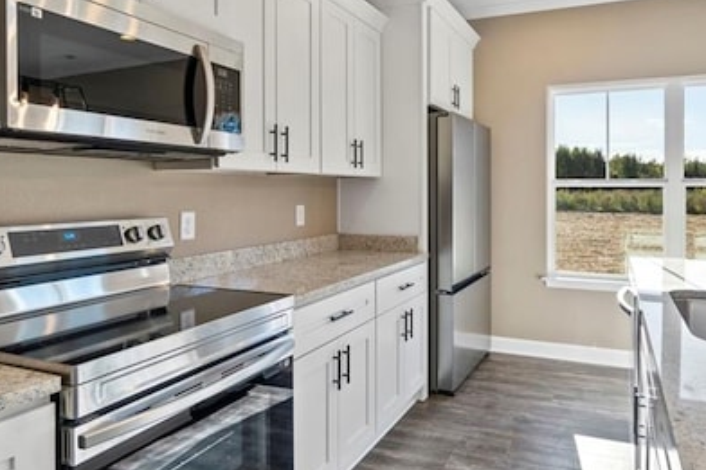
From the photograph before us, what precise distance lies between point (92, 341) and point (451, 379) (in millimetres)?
2338

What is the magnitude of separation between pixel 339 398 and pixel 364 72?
1.84m

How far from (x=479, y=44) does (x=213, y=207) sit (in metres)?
2.62

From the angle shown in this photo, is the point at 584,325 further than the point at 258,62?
Yes

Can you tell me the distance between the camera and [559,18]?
3.68 metres

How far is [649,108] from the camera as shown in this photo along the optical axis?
11.4 feet

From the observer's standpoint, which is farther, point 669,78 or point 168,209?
point 669,78

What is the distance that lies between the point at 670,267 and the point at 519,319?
176cm

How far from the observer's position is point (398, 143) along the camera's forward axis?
322cm

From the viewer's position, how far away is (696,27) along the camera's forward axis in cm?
323

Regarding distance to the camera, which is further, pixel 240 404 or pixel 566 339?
pixel 566 339

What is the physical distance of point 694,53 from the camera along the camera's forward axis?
3252 mm

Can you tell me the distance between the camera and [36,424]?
1196mm

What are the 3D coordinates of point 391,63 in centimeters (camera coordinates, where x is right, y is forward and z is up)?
(25, 322, 108)

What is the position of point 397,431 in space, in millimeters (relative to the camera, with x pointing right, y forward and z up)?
(256, 2875, -1054)

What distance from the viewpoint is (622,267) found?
368 cm

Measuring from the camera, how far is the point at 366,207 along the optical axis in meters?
3.35

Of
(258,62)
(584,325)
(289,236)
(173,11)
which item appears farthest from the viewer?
(584,325)

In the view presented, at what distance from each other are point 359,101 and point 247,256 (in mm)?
1098

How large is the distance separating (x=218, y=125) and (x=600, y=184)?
292cm

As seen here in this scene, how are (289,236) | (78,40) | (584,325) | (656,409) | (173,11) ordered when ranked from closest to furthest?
(656,409), (78,40), (173,11), (289,236), (584,325)

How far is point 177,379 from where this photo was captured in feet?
4.84

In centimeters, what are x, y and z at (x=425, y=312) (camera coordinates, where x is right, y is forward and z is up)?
(46, 320, -47)
